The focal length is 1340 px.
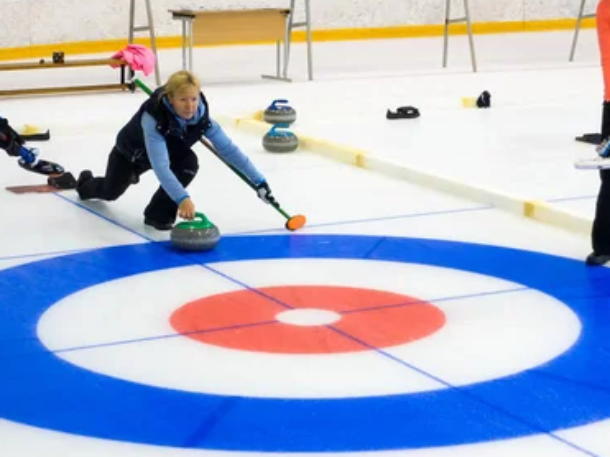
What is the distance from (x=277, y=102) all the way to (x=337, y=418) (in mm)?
5717

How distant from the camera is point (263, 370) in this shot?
169 inches

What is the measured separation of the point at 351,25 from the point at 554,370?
43.1 ft

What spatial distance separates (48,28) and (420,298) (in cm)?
1047

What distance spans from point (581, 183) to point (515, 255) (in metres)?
1.82

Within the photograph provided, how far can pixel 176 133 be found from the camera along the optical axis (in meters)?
6.13

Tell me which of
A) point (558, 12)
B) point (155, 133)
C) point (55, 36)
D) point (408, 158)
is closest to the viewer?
point (155, 133)

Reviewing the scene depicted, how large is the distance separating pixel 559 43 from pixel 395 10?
2.15 m

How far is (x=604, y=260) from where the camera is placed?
564cm

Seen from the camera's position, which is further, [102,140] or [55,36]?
[55,36]

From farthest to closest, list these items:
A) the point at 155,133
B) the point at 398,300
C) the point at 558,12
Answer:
the point at 558,12, the point at 155,133, the point at 398,300

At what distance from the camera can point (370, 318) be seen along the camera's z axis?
192 inches

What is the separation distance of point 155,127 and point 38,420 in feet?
8.00

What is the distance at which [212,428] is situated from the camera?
3.78 metres

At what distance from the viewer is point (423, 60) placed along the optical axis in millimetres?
14720

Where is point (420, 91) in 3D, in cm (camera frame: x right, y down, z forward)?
(102, -122, 1186)

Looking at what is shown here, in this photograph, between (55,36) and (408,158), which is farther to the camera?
(55,36)

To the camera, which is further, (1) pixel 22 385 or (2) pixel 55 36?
(2) pixel 55 36

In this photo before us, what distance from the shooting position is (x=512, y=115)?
10.3 metres

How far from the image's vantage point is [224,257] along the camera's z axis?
5.80 m

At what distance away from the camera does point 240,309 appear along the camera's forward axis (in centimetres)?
498

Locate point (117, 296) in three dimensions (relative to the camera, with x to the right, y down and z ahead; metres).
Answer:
(-0.73, 0.26, 5.17)

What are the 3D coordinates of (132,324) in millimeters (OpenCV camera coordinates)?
(-621, 346, 4802)
